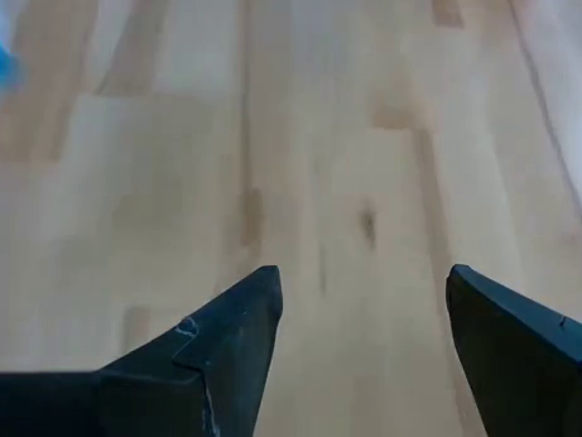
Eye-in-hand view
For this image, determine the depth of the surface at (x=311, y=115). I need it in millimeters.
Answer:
Somewhere near 269 mm.
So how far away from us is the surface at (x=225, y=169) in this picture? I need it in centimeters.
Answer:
It's about 24.8 cm away.
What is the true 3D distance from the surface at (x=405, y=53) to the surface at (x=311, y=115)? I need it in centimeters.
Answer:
Looks like 9.7 cm.
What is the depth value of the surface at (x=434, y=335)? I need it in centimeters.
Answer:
The camera is 21.6 cm from the surface at (x=434, y=335).
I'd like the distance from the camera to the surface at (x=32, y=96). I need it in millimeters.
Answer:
Somewhere near 259 mm.
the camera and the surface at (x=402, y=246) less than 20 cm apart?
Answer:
no
